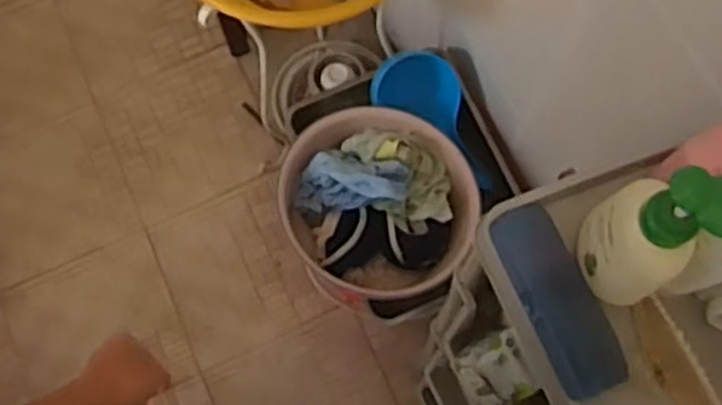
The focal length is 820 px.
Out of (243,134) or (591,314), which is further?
(243,134)

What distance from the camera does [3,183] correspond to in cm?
168.1

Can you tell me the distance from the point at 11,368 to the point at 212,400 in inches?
15.44

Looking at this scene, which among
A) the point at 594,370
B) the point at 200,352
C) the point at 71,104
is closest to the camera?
the point at 594,370

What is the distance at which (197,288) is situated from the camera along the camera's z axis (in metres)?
1.589

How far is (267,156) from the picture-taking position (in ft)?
5.443

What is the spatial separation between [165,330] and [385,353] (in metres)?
0.421

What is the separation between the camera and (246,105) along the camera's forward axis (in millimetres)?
1678

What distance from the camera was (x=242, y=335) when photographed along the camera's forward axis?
5.110 feet

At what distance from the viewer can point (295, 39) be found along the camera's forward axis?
1701 mm

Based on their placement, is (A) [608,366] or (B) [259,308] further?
(B) [259,308]

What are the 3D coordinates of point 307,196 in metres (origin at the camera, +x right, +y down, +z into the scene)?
(-0.081, -0.011, 1.219)

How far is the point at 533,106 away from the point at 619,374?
60.9 cm

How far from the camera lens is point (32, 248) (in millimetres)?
1634

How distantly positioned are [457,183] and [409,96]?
0.524ft

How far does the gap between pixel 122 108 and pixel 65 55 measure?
7.18 inches

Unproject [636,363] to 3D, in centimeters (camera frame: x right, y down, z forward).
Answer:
(20.5, 11.9, 62.1)

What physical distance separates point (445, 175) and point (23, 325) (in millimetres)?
898

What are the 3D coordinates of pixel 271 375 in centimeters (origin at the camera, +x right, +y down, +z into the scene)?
(-16.9, 32.1, 154.2)

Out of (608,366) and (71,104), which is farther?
(71,104)

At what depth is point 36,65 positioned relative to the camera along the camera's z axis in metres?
1.726

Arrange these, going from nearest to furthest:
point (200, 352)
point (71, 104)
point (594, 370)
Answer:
point (594, 370) < point (200, 352) < point (71, 104)

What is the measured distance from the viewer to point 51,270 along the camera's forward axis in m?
1.607
